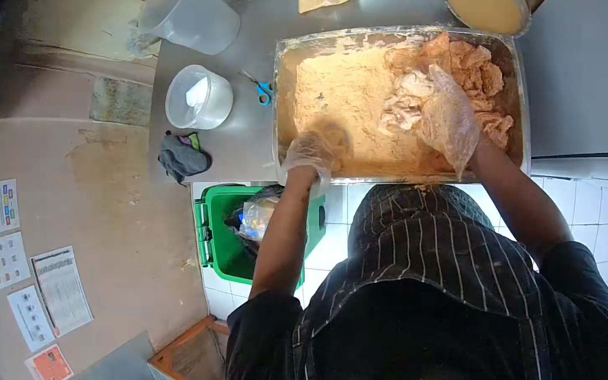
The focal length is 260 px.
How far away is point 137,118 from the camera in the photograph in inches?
50.07

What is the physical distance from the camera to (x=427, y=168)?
1.652ft

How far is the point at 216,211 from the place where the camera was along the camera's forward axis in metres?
1.09

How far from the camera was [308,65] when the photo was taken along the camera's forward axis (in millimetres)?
586

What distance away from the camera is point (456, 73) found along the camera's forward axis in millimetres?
439

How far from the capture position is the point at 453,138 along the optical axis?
0.33m

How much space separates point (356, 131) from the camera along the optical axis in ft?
1.86

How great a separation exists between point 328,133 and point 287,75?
0.17 m

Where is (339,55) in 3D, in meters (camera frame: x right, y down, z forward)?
(0.073, -0.323, 0.555)

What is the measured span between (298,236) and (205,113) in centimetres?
41.5

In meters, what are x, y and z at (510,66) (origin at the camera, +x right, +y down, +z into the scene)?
(0.419, -0.274, 0.366)

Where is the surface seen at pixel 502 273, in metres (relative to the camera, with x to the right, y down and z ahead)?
(0.187, 0.081, 0.183)

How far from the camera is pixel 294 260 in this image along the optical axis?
0.42m

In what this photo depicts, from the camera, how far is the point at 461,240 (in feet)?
0.83

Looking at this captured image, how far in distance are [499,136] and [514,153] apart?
0.05 meters
